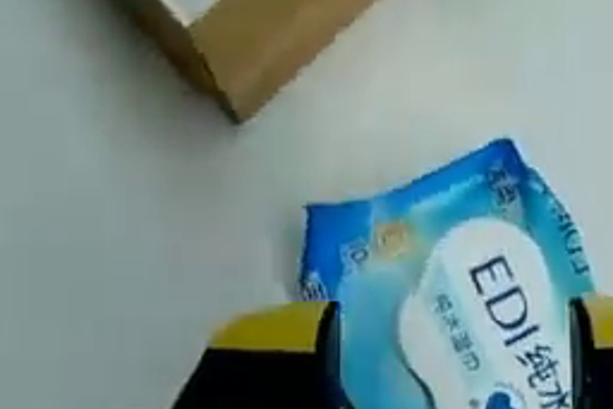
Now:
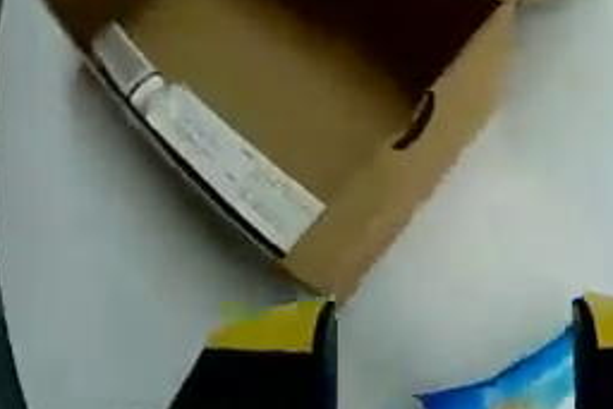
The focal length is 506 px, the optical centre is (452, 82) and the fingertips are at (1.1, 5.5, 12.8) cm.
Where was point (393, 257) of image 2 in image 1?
[305, 80]
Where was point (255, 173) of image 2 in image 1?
out of view
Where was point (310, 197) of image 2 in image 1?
out of view
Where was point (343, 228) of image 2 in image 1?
[251, 17]
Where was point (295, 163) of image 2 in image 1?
out of view
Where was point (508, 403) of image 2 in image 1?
[392, 224]
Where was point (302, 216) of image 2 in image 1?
out of view
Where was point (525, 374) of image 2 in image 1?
[411, 196]
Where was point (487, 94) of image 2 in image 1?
out of view
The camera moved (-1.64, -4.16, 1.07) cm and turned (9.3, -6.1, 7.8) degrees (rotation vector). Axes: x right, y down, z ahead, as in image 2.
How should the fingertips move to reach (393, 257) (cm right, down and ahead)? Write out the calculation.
Same point in image 1: (305, 80)
Lens distortion: too large to triangulate
Depth ≈ 25.2 cm
Right of the camera ≈ -3.0 cm
Down from the camera ≈ 9.1 cm
From the fingertips = (right, down, depth) − fingertips = (-3.0, 9.1, 25.2) − (1.1, 5.5, 12.8) = (-4.1, 3.6, 12.4) cm
Between the fingers? no
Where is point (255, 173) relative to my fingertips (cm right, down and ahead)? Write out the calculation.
Same point in image 1: out of view, so can't triangulate
Depth ≈ 20.9 cm
Right of the camera ≈ -8.7 cm
Down from the camera ≈ 4.0 cm
From the fingertips = (right, down, depth) − fingertips = (-8.7, 4.0, 20.9) − (1.1, 5.5, 12.8) = (-9.8, -1.5, 8.1) cm
Between the fingers? no
